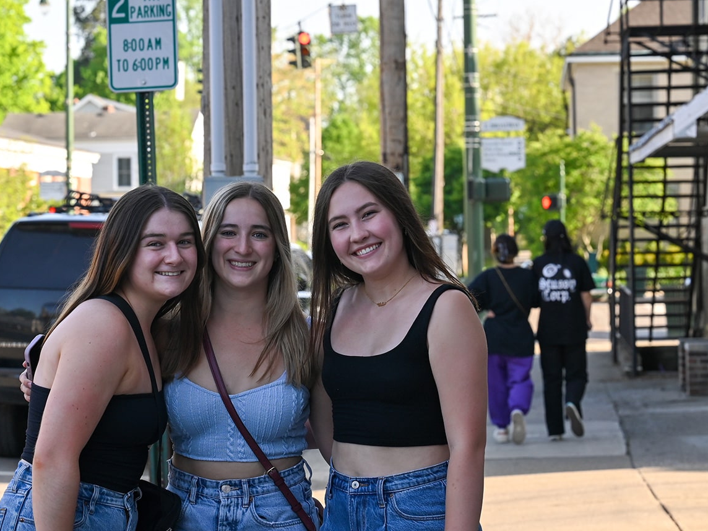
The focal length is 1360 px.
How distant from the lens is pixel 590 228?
52788 millimetres

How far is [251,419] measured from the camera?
354 cm

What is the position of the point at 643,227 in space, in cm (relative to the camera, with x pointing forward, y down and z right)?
(1948, -53, 405)

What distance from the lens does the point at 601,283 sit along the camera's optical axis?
43421mm

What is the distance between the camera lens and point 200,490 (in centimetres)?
356

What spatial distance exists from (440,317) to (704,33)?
55.4ft

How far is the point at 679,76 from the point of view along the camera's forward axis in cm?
3160

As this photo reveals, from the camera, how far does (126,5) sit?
25.5ft

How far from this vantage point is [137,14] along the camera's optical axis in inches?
307

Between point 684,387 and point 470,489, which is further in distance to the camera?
point 684,387

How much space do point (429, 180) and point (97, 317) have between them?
57.2 m

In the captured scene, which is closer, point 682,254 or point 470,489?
point 470,489

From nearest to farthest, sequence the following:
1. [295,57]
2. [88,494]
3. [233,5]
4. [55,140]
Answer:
1. [88,494]
2. [233,5]
3. [295,57]
4. [55,140]

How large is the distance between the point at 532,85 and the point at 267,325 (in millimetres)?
57865

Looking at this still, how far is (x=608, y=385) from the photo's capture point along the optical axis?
675 inches

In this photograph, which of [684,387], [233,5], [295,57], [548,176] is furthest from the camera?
[548,176]

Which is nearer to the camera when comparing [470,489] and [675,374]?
[470,489]

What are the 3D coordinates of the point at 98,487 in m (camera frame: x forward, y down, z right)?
(3.31, 0.55, -0.63)

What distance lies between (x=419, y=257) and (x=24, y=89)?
74.1 meters

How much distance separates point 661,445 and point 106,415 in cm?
924

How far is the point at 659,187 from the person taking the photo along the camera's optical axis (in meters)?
38.2

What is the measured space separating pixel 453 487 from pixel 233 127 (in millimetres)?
4999

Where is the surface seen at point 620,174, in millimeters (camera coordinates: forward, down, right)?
(19024, -1243, 3648)
